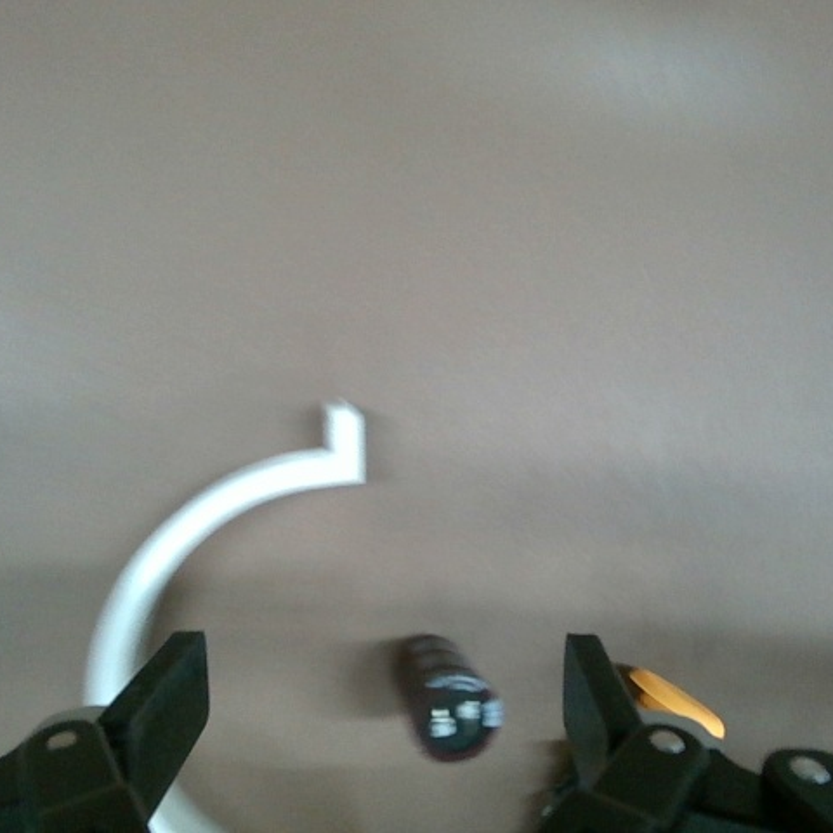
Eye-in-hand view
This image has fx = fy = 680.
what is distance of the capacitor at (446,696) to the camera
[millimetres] 208 millimetres
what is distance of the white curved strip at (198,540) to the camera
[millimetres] 227 millimetres
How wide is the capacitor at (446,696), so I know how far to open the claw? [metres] 0.025 metres
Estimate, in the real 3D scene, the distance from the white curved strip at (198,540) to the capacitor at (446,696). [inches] 3.8 inches
